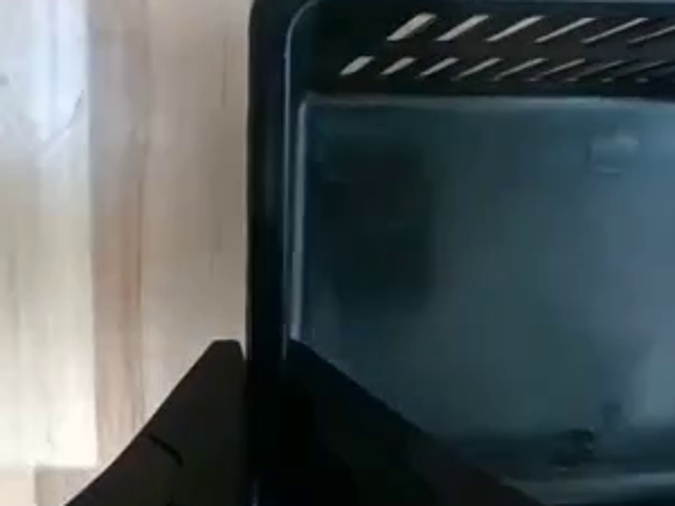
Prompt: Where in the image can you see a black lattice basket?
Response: (568, 261)

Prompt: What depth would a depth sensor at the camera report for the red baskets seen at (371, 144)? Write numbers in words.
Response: not found

